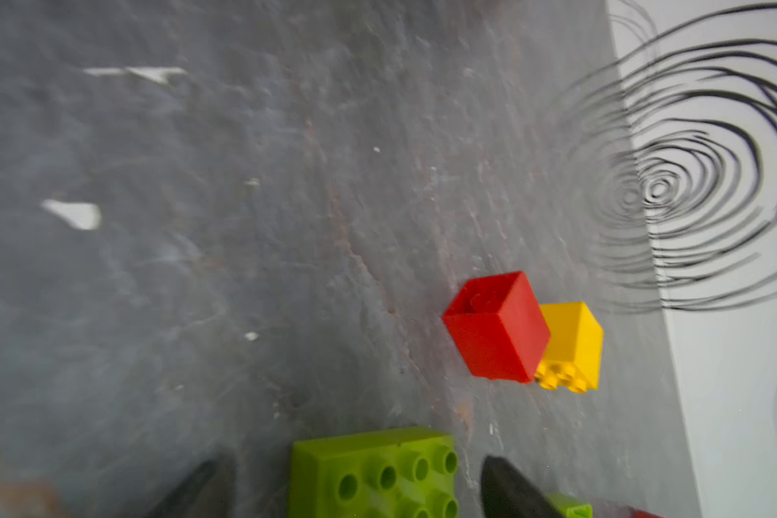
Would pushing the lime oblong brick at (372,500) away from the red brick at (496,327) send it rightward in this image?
No.
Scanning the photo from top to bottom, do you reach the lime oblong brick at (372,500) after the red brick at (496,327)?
Yes.
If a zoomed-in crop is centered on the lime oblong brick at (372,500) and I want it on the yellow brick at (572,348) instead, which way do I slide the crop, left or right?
Right.
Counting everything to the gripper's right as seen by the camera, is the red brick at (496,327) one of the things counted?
Yes.
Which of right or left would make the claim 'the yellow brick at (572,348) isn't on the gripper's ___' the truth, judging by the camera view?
Left.
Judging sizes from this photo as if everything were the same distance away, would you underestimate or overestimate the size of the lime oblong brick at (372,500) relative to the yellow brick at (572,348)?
Overestimate.
